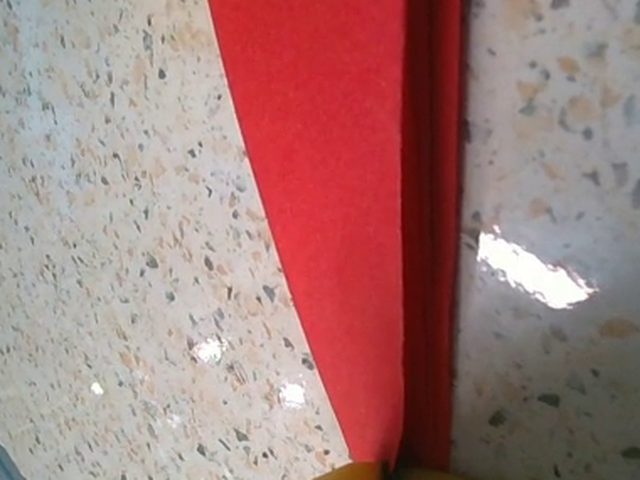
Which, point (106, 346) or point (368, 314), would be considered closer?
point (368, 314)

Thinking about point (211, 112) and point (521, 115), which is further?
point (211, 112)

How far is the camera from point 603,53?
5.8cm

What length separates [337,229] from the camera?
85 mm

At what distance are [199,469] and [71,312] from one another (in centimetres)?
5.7

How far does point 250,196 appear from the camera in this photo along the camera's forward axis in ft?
0.34

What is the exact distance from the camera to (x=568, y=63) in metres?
0.06

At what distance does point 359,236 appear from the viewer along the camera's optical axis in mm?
82

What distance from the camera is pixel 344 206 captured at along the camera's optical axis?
0.273 ft

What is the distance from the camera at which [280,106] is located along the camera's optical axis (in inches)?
3.45

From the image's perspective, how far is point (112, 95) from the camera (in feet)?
0.42

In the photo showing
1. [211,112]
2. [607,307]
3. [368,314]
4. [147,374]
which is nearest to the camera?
[607,307]

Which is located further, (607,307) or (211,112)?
(211,112)

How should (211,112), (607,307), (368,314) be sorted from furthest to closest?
1. (211,112)
2. (368,314)
3. (607,307)

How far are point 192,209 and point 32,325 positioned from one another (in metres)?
0.10

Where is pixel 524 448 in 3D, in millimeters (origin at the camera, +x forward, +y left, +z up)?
(75, -24, -25)

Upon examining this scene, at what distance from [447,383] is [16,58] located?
12.9 centimetres

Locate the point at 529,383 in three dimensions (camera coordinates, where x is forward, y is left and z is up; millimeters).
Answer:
(72, -24, -16)

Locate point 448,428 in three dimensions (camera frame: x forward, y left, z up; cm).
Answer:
(8.3, -1.6, -2.4)

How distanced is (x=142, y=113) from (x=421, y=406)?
74 millimetres

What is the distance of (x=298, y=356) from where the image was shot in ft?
0.34

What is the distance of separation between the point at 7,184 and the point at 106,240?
0.06m

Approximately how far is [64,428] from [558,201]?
175 millimetres
